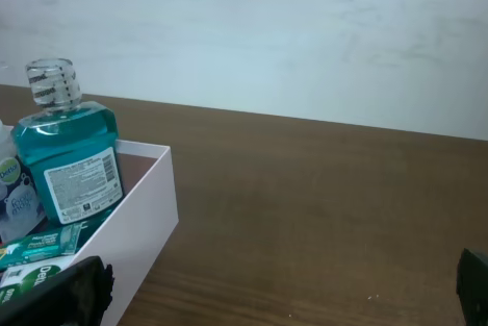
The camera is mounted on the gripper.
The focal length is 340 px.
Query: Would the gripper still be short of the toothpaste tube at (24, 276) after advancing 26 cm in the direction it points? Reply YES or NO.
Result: NO
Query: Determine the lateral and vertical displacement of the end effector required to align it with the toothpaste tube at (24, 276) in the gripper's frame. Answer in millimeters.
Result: left 191 mm, down 125 mm
